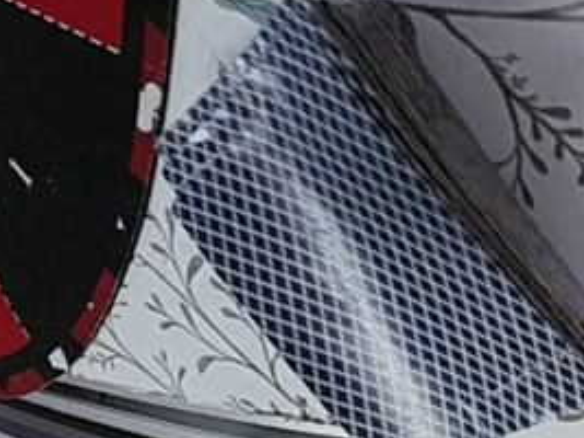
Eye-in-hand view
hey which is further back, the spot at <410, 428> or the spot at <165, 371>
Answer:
spot at <165, 371>
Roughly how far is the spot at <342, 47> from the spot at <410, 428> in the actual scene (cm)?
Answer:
8.1
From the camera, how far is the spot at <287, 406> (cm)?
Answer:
21.8
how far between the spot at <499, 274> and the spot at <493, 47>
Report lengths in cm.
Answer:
4.8
